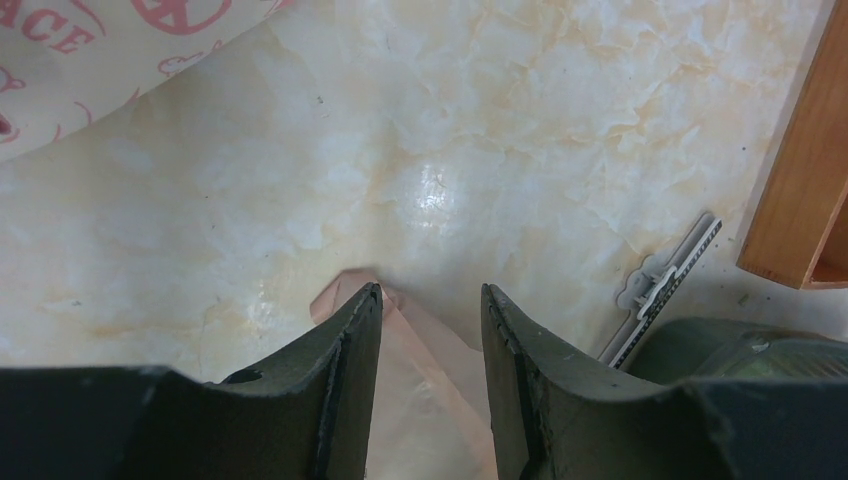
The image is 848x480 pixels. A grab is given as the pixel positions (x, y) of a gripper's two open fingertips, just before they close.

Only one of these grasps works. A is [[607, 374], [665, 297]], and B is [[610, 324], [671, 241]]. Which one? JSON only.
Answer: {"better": "B", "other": "finger_hits_object"}

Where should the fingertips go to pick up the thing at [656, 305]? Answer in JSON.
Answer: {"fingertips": [[613, 335], [669, 247]]}

